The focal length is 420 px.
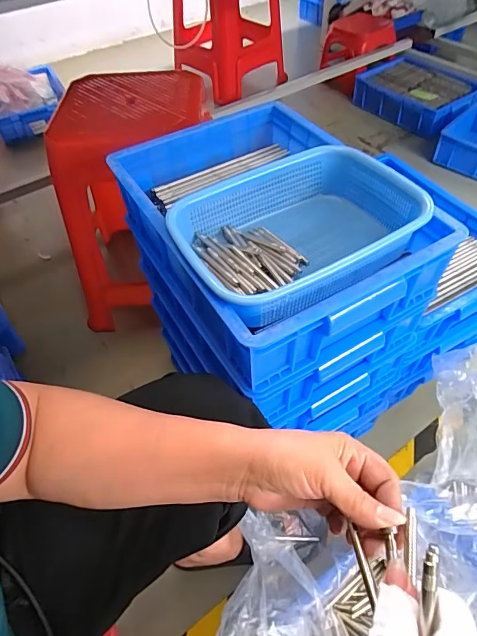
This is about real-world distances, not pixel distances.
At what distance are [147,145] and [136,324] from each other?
505 millimetres

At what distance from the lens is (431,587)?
0.785 feet

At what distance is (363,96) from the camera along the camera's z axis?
163.9 cm

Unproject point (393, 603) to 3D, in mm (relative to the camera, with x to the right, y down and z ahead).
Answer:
(93, 171, 253)

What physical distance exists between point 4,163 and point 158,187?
4.182ft

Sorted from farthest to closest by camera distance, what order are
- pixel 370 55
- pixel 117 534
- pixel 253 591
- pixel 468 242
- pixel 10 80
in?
pixel 370 55 > pixel 10 80 > pixel 468 242 > pixel 253 591 > pixel 117 534

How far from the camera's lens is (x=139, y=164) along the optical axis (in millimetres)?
628

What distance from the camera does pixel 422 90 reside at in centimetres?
160.6

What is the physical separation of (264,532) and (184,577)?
0.569 feet

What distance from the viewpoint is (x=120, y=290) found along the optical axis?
91.7 centimetres

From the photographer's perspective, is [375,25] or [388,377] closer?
[388,377]

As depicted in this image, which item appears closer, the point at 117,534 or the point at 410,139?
the point at 117,534

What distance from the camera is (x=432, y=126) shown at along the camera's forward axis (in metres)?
1.509

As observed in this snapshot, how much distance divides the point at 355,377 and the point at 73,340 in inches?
28.79

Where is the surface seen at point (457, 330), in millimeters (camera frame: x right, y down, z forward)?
(404, 22, 777)

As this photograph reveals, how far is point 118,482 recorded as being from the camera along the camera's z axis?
333 mm

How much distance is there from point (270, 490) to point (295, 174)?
429 mm

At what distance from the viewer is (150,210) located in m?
0.529

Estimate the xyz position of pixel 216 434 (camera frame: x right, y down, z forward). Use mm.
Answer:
(-17, 90, 327)

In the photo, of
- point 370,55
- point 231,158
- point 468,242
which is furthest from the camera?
point 370,55

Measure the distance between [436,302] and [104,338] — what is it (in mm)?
745

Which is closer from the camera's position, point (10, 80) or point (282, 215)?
point (282, 215)

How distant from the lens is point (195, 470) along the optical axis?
0.321m
